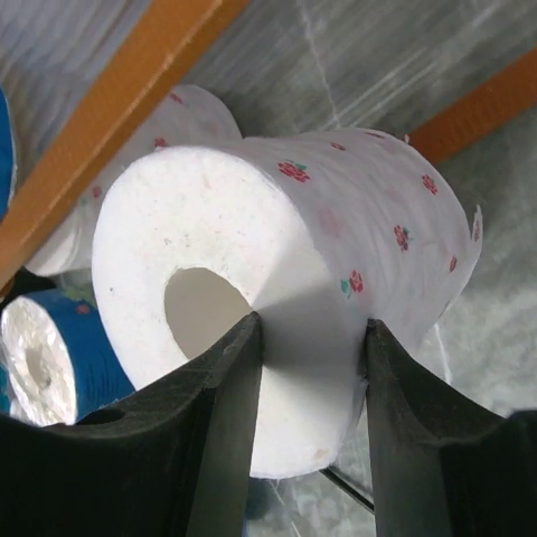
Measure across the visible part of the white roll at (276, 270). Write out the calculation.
Real size ≈ 8.5 cm
Edge pixels: (134, 163), (362, 335)
Size in the image = sqrt((362 - 134)^2 + (335 - 163)^2) = 286 px
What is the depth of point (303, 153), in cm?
15.0
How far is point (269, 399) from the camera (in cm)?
14.8
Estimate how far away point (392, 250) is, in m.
0.149
